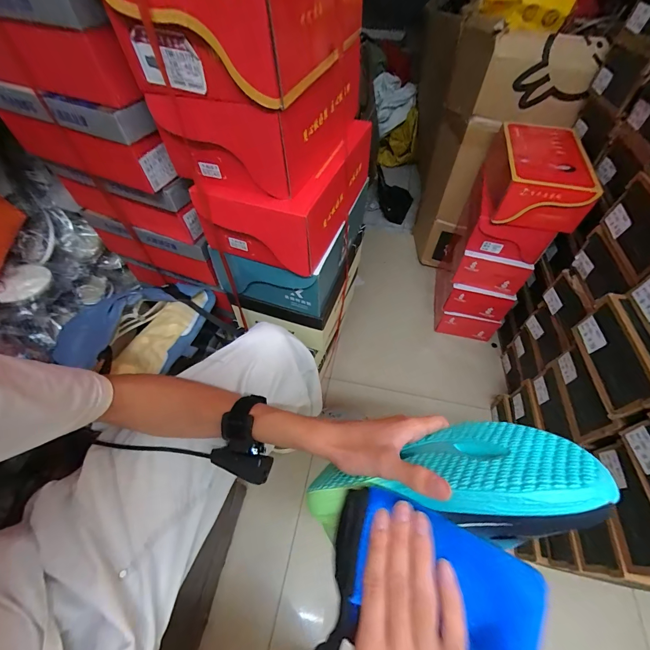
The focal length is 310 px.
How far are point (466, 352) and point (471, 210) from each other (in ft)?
1.649

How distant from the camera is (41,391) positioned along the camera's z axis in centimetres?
27.3

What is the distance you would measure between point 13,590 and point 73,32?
59.7 cm

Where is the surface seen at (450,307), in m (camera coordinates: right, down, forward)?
(0.411, -0.057, 1.008)

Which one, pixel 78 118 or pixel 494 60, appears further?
pixel 494 60

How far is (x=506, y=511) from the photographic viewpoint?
0.230 m

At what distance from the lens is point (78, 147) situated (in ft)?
1.560

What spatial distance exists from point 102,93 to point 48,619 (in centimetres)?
60.4

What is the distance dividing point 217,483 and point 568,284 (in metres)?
0.835

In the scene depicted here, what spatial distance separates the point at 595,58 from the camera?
0.761 m

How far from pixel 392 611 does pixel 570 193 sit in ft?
2.693

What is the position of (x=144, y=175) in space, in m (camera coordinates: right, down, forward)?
(-0.267, -0.221, 0.456)

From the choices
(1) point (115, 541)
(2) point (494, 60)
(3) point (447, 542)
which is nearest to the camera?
(3) point (447, 542)

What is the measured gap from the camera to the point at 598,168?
0.717m

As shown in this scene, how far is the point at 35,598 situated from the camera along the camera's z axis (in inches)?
12.93

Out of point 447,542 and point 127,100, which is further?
point 127,100

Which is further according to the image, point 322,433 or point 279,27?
point 279,27

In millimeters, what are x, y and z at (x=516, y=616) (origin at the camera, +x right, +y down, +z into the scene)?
(131, 199, 211)

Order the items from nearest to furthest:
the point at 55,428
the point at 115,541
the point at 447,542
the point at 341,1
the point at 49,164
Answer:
1. the point at 447,542
2. the point at 55,428
3. the point at 115,541
4. the point at 341,1
5. the point at 49,164

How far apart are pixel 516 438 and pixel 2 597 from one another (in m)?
0.542

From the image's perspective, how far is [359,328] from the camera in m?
1.082

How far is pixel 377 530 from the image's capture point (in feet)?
0.849

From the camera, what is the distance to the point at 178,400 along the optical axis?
36.0 cm
